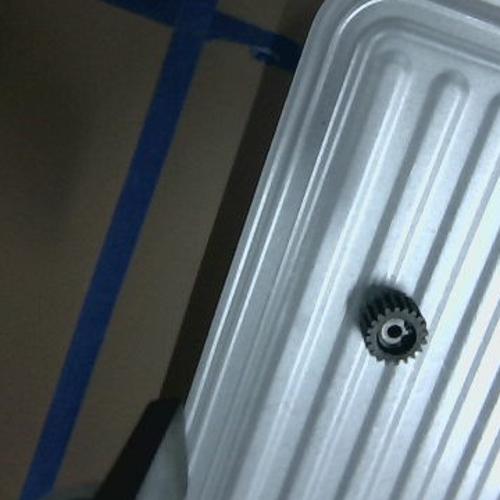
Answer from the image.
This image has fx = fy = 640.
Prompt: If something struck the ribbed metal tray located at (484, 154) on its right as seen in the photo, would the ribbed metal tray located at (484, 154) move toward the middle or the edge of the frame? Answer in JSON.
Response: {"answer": "the middle"}

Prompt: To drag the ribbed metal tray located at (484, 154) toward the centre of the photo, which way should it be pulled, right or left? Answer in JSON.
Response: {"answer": "left"}

